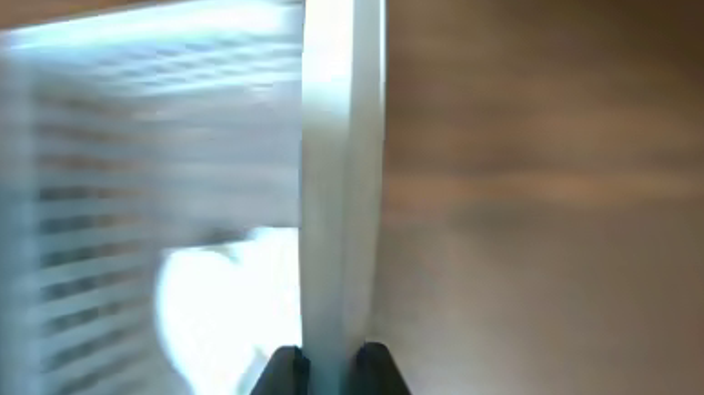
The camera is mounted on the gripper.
> Let me know the depth of the spot at (55,39). I need it in centimeters.
21.4
> Let me know the depth of the spot at (659,370). I need it in centimeters.
26.8
> Let me know the depth of the spot at (266,275). I need it in centimeters.
28.5
> Let me know the depth of the spot at (521,306). I need it in centimeters.
27.7
> Let me know the depth of the spot at (515,141). I need it in centimeters.
27.6
> Let me know the depth of the spot at (71,283). I need it in centimeters.
24.1
> What depth would a depth sensor at the camera report for the spot at (417,233), in centimeters?
28.3
